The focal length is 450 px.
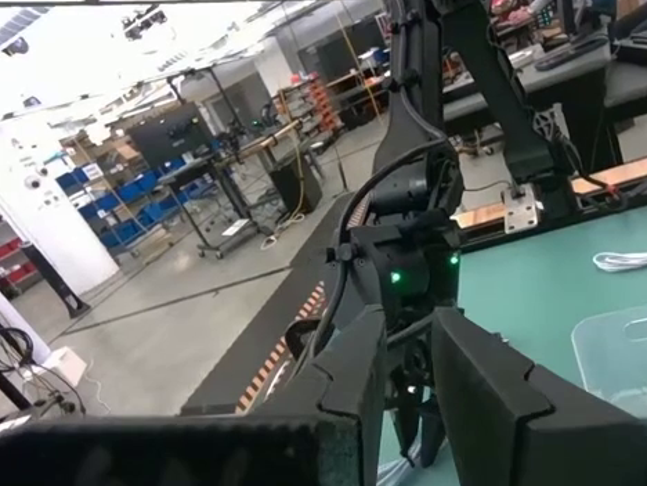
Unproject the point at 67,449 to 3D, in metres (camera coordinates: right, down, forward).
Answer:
(-0.020, 0.016, 0.036)

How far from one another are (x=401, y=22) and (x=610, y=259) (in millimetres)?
400

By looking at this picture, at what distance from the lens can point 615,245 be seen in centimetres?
55.4

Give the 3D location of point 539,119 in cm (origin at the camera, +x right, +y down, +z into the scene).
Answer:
(29.0, -16.5, 57.2)

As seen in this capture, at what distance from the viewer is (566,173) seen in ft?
2.044

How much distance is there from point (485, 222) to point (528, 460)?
30.14 inches

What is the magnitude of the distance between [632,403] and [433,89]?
31.9 centimetres

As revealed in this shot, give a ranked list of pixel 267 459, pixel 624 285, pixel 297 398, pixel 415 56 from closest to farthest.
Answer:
pixel 267 459, pixel 297 398, pixel 415 56, pixel 624 285

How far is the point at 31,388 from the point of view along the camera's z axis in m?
3.561

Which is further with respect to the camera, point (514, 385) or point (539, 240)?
point (539, 240)

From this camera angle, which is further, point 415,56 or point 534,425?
point 415,56

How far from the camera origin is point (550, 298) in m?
0.538

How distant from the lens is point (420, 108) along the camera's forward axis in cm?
34.5

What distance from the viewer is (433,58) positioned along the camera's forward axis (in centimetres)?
36.1

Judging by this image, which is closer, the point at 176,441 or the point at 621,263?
the point at 176,441

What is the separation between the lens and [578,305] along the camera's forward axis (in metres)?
0.501

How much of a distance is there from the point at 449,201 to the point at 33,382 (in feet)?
13.351

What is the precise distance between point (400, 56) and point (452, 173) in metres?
0.105

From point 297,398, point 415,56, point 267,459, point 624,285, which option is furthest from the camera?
point 624,285

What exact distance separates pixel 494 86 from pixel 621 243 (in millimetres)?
267

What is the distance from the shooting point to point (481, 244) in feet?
2.368

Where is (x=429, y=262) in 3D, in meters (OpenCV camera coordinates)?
(0.082, 0.015, 0.338)

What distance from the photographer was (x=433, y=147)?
12.83 inches
